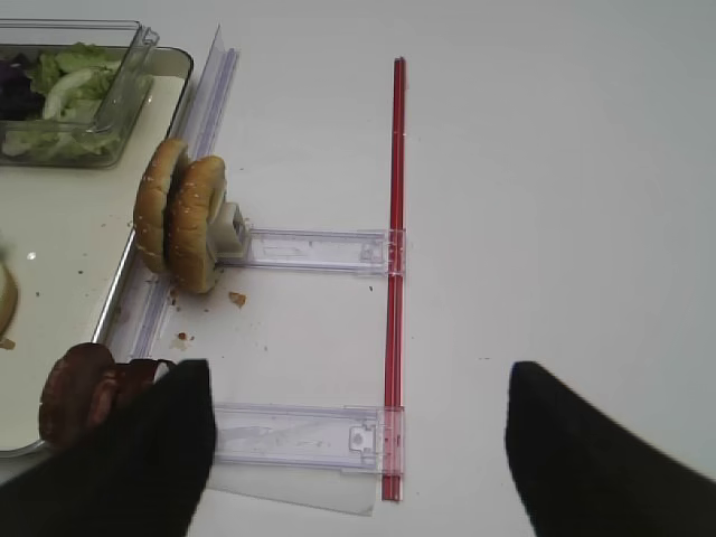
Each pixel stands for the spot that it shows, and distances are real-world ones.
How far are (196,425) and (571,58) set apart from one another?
537 mm

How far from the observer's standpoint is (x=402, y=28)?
56.5 cm

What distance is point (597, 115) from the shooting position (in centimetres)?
48.9

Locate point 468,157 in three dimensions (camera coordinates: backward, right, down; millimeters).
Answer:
(-460, 90, -80)

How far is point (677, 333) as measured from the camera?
0.37 m

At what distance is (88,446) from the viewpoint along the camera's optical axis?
0.08 metres

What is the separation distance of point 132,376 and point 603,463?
0.872 ft

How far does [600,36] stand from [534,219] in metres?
0.26

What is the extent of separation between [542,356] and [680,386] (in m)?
0.09

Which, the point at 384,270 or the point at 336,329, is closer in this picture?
the point at 336,329

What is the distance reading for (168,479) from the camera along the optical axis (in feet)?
0.32

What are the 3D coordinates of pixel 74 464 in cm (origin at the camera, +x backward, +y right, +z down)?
(-7.8, -4.1, 3.0)

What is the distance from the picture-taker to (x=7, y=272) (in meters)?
0.38

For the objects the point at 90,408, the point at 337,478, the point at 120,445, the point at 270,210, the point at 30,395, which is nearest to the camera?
the point at 120,445

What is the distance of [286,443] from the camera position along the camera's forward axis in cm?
32.5

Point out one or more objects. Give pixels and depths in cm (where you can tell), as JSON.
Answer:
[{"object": "red strip", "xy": [394, 281], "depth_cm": 39.0}, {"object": "patties", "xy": [84, 392], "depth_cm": 27.9}, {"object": "clear holder rail", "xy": [314, 250]}, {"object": "sesame buns", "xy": [181, 224], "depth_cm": 32.7}]

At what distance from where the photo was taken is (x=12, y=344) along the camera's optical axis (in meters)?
0.36

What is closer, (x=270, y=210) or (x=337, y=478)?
(x=337, y=478)
